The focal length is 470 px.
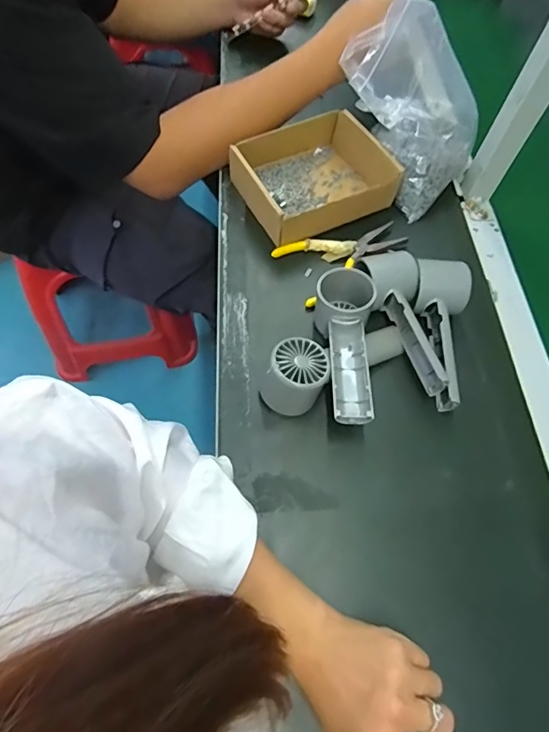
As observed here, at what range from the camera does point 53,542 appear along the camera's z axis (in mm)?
174

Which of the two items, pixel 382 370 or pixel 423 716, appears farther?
pixel 382 370

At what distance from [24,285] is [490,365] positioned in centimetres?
89.4

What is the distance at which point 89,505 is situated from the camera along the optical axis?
21.3cm

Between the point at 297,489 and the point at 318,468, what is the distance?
0.092 feet

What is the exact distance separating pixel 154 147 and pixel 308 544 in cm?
47.6

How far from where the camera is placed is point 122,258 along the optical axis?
74.4cm

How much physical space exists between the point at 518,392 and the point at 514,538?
0.14 meters

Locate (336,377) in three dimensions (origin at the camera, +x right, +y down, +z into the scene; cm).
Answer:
(5.7, 1.0, 44.0)

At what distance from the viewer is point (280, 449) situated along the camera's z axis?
0.44m

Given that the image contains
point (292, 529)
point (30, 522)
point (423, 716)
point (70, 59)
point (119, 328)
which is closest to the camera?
point (30, 522)

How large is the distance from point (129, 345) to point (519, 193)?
944 mm

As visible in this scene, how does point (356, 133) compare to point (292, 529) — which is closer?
point (292, 529)

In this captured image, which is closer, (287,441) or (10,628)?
(10,628)

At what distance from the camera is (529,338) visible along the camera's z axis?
1.661 ft

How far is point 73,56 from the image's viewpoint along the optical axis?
509mm

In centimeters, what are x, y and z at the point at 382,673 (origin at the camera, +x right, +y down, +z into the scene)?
(6.8, 19.6, 30.8)

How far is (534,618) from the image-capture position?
40.0 cm

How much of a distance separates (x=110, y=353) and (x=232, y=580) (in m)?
0.99

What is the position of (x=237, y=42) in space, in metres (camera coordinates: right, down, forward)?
(-0.063, -0.542, 0.769)

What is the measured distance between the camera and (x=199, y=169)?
60.0cm

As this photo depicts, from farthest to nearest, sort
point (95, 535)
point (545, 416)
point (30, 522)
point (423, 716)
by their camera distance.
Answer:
point (545, 416) > point (423, 716) > point (95, 535) > point (30, 522)

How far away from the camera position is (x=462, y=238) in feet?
1.89
